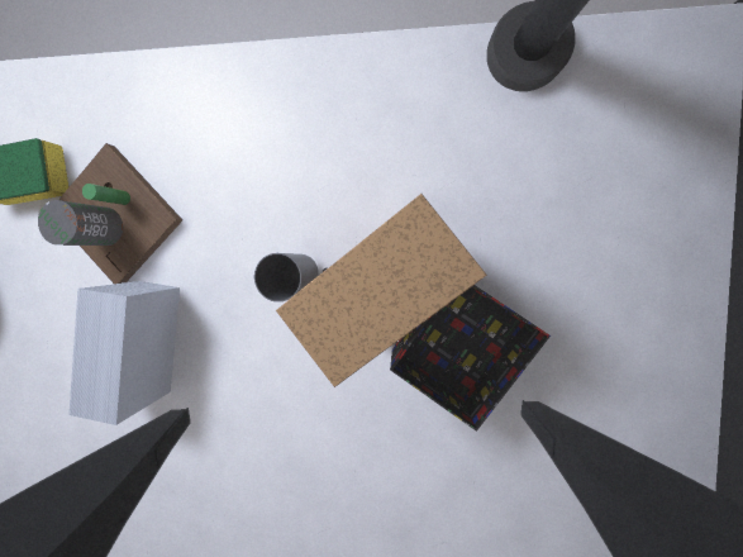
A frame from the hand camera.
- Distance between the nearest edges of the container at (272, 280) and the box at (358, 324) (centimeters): 1.5
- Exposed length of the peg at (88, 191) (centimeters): 4.9
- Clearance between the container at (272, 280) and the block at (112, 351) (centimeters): 14.7
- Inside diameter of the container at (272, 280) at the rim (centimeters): 5.1
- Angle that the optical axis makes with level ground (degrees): 83
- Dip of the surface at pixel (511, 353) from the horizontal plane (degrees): 90
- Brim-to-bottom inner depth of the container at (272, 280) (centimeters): 7.5
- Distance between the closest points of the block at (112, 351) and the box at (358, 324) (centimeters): 21.1
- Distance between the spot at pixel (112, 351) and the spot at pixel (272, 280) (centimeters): 19.4
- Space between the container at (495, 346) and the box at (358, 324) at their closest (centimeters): 0.5
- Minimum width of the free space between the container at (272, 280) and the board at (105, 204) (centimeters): 15.4
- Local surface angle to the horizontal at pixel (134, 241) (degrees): 0
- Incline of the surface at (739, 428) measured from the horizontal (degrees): 90
